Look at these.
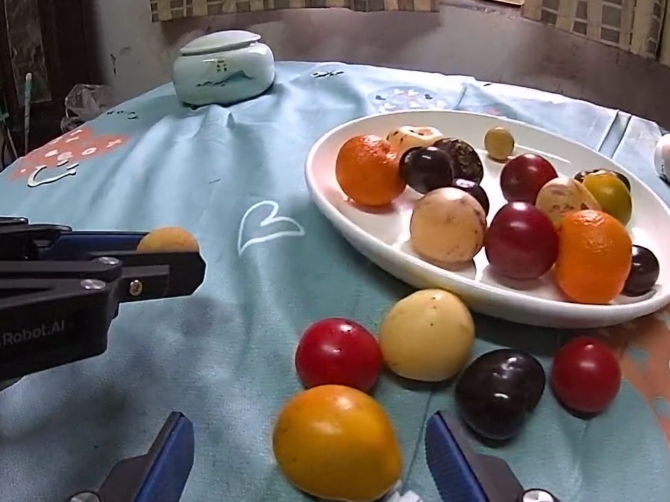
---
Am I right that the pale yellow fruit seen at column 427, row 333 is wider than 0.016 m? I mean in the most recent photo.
yes

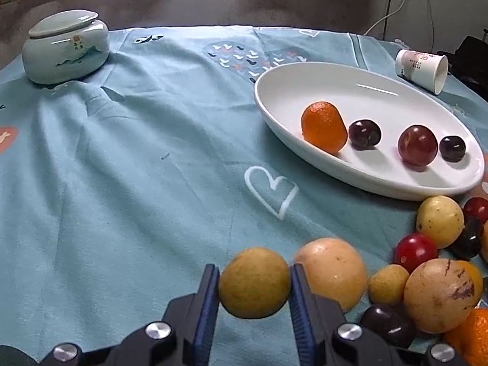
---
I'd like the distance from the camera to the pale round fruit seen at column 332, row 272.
~0.157 m

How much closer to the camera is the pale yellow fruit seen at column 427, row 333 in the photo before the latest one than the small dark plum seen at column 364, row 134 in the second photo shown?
0.124 m

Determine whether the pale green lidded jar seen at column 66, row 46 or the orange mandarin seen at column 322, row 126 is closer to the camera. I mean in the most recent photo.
the orange mandarin

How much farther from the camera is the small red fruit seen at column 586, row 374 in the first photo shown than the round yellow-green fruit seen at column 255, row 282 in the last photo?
0.033 m

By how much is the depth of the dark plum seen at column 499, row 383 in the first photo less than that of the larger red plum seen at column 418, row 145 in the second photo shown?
0.115 m

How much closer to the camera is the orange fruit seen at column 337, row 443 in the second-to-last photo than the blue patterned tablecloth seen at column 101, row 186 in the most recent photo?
0.100 m

